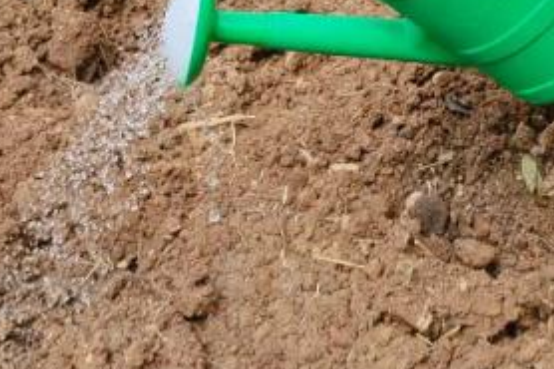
The maximum extent of the watering can spout @ <281, 30> is roughly 0.22 m.
The distance between the lens and the watering can spout @ <281, 30> is 1.47 m.
